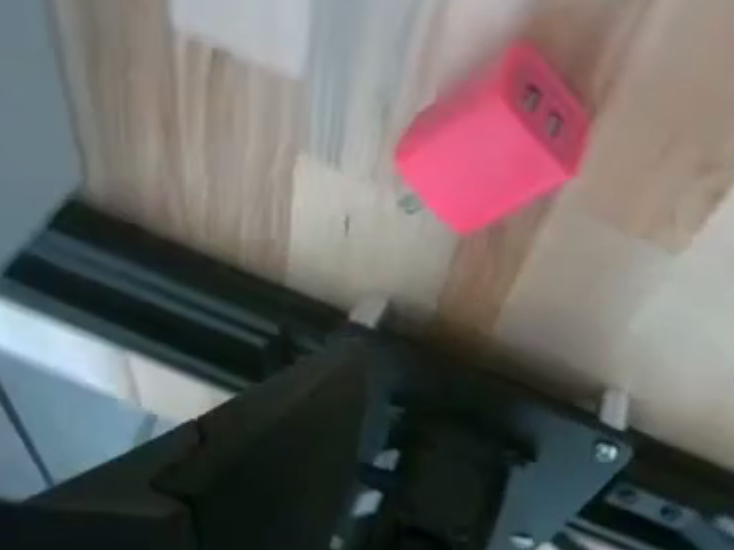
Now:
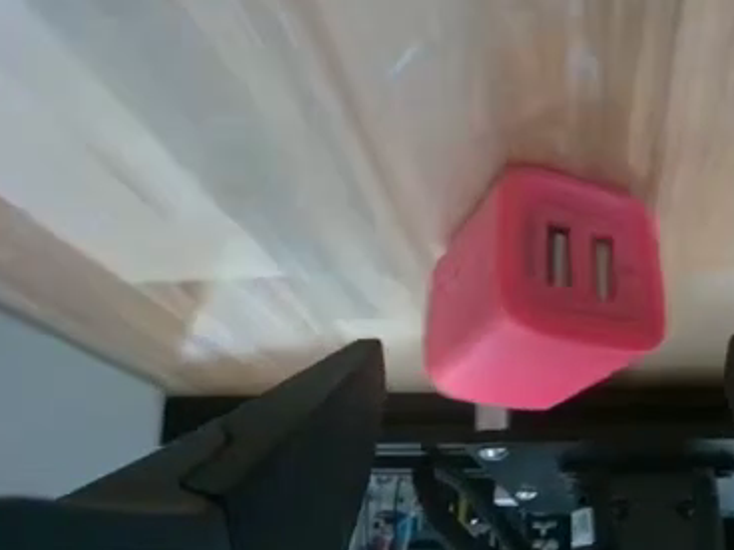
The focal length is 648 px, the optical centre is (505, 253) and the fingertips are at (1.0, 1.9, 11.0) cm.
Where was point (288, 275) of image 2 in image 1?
[303, 80]
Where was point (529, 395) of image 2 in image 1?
[467, 196]
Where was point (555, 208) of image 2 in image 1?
[538, 77]
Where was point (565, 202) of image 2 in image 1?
[545, 78]
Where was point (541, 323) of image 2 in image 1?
[512, 118]
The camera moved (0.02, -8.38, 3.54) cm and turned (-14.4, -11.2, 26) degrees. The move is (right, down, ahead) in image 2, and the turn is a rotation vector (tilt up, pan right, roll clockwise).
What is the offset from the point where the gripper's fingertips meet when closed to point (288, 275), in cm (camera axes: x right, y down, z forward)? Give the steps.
Match in image 1: (303, 80)
Lens distortion: small
Corrected for the turn = (303, 80) rotated by (14.4, 11.2, -26) degrees = (328, -5)
Shift in y = -5 - 275 = -280 px
Pixels from centre = -5 - 253 = -258 px
Depth = (focal length × move down - pixels from centre × move ahead) / shift = (648 × (-8.38) - (-258) × 3.54) / (-280) = (-5430.24 - (-913.32)) / (-280) = -4516.92 / (-280) = 16.1 cm
Right of the camera = (x - centre x) × depth / focal length = (288 - 505) × 16.1 / 648 = -5.4 cm
Down from the camera = (y - centre y) × depth / focal length = (275 - 253) × 16.1 / 648 = 0.5 cm
Offset = (right, down, depth) - fingertips = (-5.4, 0.5, 16.1) - (1.0, 1.9, 11.0) = (-6.4, -1.4, 5.1) cm
Between the fingers? no
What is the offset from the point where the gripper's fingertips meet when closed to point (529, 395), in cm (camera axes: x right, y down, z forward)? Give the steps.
Match in image 1: (467, 196)
Lens distortion: small
Corrected for the turn = (467, 196) rotated by (14.4, 11.2, -26) degrees = (531, 24)
Shift in y = 24 - 395 = -371 px
Pixels from centre = 24 - 253 = -229 px
Depth = (focal length × move down - pixels from centre × move ahead) / shift = (648 × (-8.38) - (-229) × 3.54) / (-371) = (-5430.24 - (-810.66)) / (-371) = -4619.58 / (-371) = 12.5 cm
Right of the camera = (x - centre x) × depth / focal length = (529 - 505) × 12.5 / 648 = 0.5 cm
Down from the camera = (y - centre y) × depth / focal length = (395 - 253) × 12.5 / 648 = 2.7 cm
Offset = (right, down, depth) - fingertips = (0.5, 2.7, 12.5) - (1.0, 1.9, 11.0) = (-0.5, 0.8, 1.5) cm
Between the fingers? maybe
